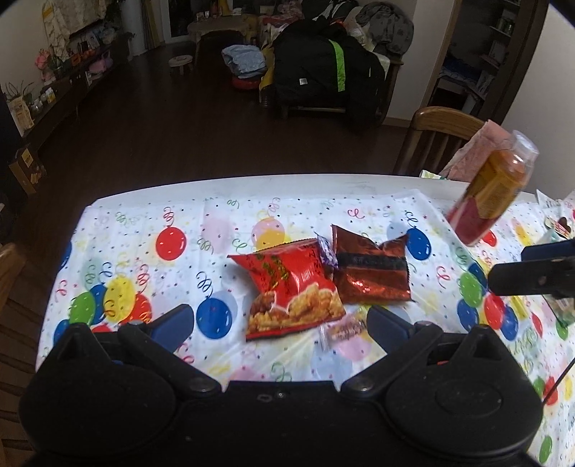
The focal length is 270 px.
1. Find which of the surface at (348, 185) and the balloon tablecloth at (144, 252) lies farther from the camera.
It would be the surface at (348, 185).
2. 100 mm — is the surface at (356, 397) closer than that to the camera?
Yes
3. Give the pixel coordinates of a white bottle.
The camera can't see the white bottle from here.
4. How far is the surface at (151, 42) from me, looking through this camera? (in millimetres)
Around 2944 mm.
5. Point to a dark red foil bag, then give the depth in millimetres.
(370, 273), 271 mm
